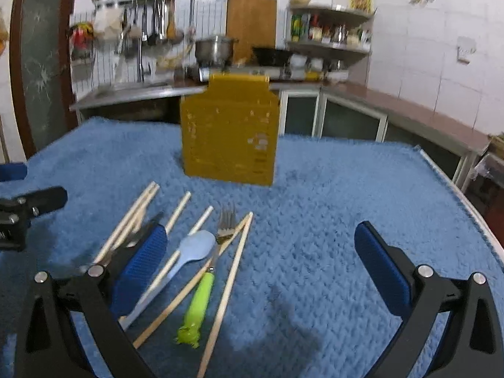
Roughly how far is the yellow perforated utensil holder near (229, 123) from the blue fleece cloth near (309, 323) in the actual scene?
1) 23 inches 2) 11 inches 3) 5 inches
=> 2) 11 inches
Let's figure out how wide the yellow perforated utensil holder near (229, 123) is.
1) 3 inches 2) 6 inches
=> 2) 6 inches
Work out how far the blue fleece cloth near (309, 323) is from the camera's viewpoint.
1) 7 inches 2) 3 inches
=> 1) 7 inches
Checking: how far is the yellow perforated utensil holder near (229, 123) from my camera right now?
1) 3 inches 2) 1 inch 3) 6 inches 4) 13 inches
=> 4) 13 inches
